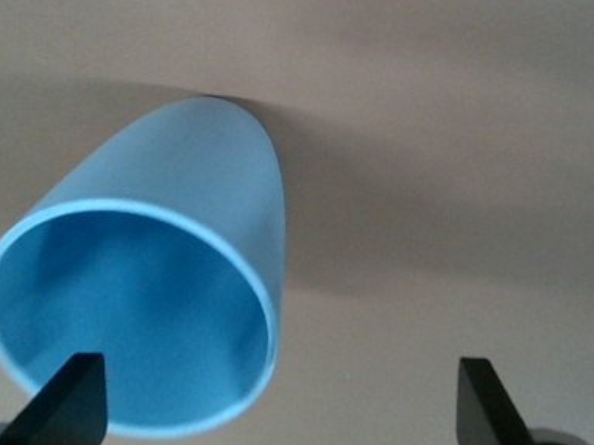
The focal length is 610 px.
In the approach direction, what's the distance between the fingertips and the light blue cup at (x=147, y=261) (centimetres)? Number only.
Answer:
6.2
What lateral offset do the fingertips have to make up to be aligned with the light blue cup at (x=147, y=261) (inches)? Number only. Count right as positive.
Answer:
-2.2
